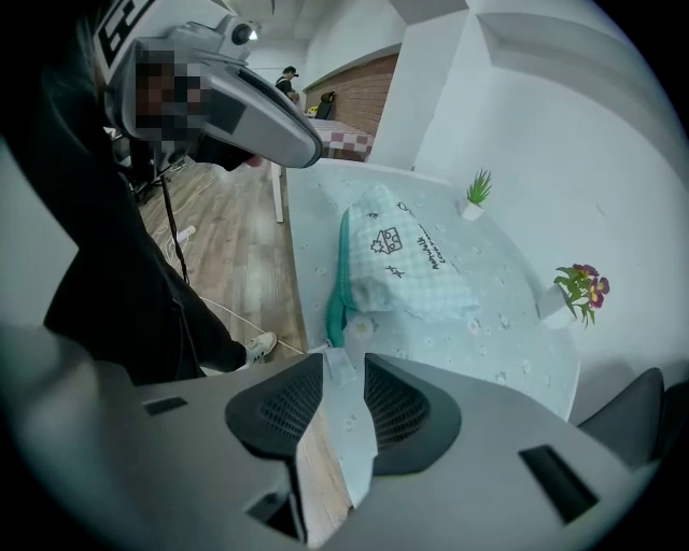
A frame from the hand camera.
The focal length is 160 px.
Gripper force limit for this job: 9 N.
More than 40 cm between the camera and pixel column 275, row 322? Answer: yep
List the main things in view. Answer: In view are a gripper with dark jaws, a table, a checked fabric item with a green edge, two potted plants, a second grey device, a wooden-looking floor and people.
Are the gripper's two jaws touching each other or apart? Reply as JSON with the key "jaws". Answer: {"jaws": "apart"}
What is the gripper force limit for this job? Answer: The gripper force limit is 9 N.
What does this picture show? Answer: A wrist or hand-held camera looks past a gripper's jaws at a pale table by a white wall, with a checked fabric item and small potted plants on it, while someone in dark clothes stands to the left.
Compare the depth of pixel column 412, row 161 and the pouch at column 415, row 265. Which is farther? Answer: That's pixel column 412, row 161.
